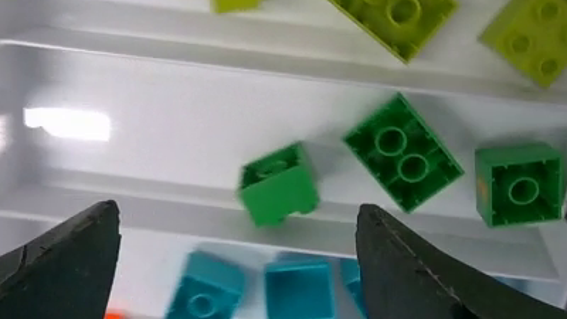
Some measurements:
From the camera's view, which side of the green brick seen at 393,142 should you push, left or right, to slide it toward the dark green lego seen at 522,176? left
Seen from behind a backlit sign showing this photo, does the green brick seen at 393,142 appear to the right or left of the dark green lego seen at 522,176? right
